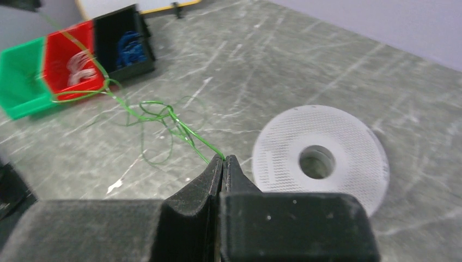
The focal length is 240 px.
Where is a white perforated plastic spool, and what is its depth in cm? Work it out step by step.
Pixel: (308, 125)
Endpoints: (256, 139), (388, 170)
Apparent span = √((388 − 256)² + (170 − 139)²) = 136 px
True span ≈ 19.9 cm
Distance from the camera = focal length × true span ÷ apparent span = 240 × 19.9 ÷ 136 = 35.1 cm
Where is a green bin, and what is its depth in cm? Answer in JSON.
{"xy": [26, 95], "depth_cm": 59.8}
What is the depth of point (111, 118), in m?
0.54
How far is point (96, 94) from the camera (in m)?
0.58
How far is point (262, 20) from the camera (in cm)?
59.9
